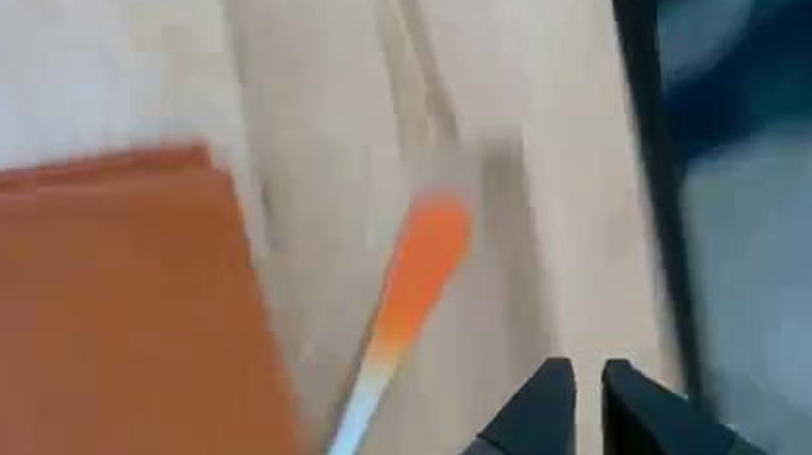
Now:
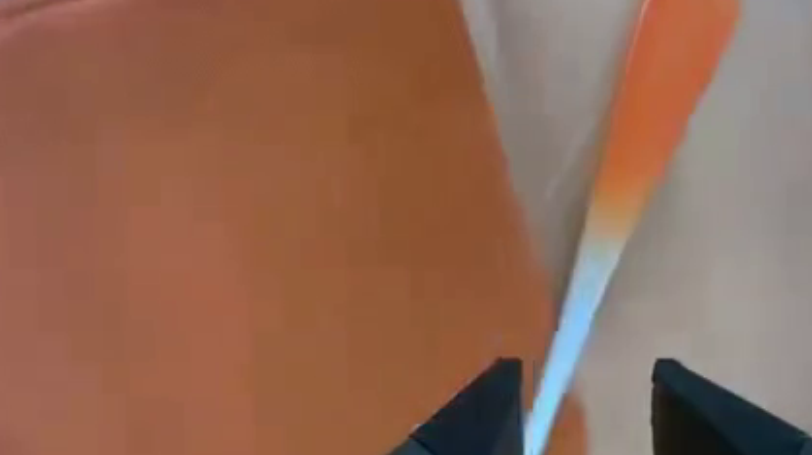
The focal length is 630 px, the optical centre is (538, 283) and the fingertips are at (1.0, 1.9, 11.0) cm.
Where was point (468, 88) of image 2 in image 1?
[245, 286]
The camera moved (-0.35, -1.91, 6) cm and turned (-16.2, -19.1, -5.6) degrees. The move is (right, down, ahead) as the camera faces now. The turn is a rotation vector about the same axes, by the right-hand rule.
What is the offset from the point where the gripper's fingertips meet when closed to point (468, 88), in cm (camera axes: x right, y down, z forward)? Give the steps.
Same point in image 1: (245, 286)
Lens distortion: small, but the parallax is too slight for a reliable depth
Estimated depth ≈ 12.5 cm
Right of the camera = (x - centre x) * depth / focal length = (468 - 538) * 12.5 / 630 = -1.4 cm
Down from the camera = (y - centre y) * depth / focal length = (88 - 283) * 12.5 / 630 = -3.9 cm
From the fingertips = (right, down, depth) - fingertips = (-1.4, -3.9, 12.5) - (1.0, 1.9, 11.0) = (-2.4, -5.8, 1.5) cm
Is that point where the fingertips would close? no
